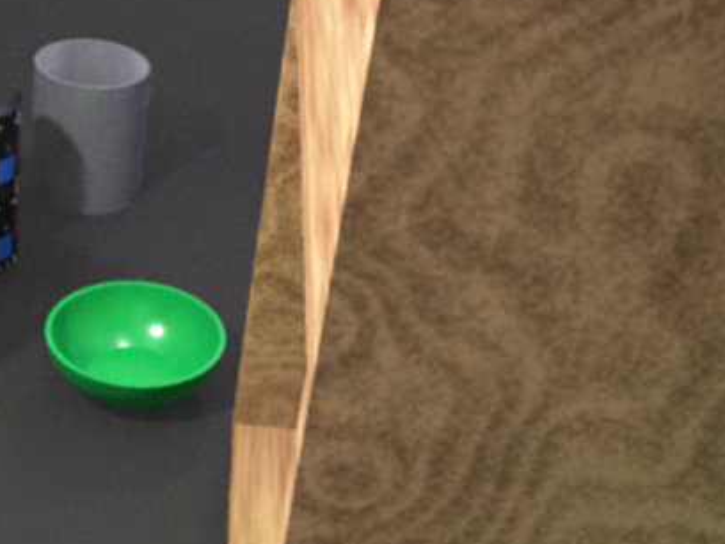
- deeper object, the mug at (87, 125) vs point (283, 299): the mug at (87, 125)
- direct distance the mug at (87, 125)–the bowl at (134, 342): 17 cm
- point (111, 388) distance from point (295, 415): 10 cm
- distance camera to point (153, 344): 82 cm
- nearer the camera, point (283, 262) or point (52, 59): point (283, 262)
